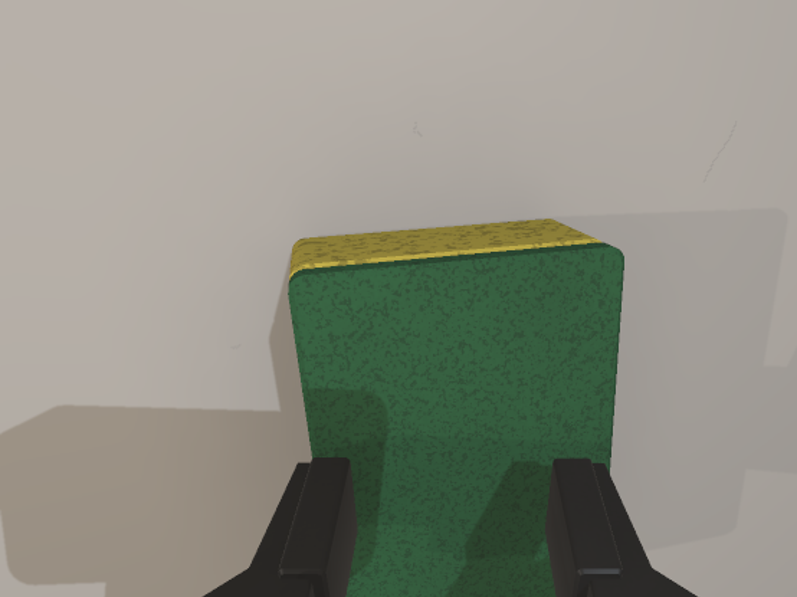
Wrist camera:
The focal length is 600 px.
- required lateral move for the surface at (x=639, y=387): right
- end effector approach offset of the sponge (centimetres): 1.0
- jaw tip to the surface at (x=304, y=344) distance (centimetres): 3.6
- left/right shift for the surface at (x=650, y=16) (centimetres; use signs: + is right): 4.1
